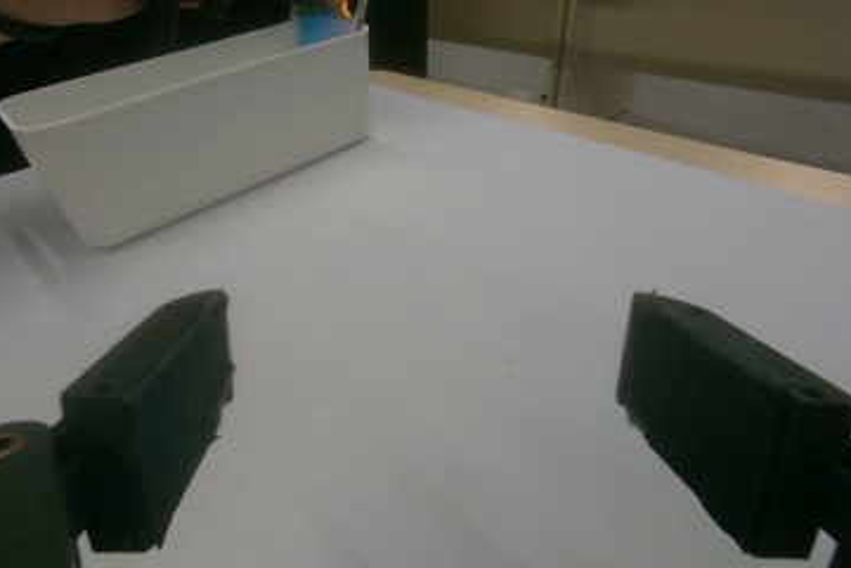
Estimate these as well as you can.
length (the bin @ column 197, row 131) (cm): 25.3
